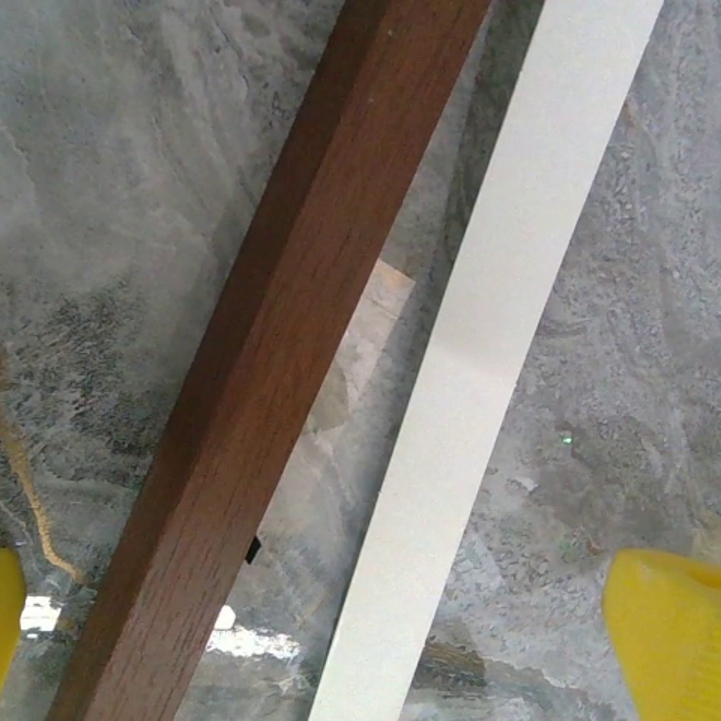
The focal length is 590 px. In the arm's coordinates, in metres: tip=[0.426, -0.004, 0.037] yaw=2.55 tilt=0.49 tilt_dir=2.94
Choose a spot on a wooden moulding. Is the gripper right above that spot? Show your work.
Wooden moulding: pixel (392, 60)
Spot straight below the gripper: (264, 520)
Gap right in the picture ≈ 0.015 m
Gap up in the picture ≈ 0.076 m
Picture right, in the arm's axes = (cos(yaw), sin(yaw)) = (cos(2.55), sin(2.55)) = (-0.830, 0.558)
Picture up, in the arm's axes = (-sin(yaw), cos(yaw)) = (-0.558, -0.830)
Move = gap right · picture right + gap up · picture up = 0.015 · (-0.830, 0.558) + 0.076 · (-0.558, -0.830) = (-0.055, -0.055) m
Goal = tip + move = (0.426, -0.004) + (-0.055, -0.055) = (0.371, -0.059) m
Distance to move = √((-0.055)² + (-0.055)²) = 0.078 m
Lined up (within 0.02 m)? 0.078 ≥ 0.02, so no
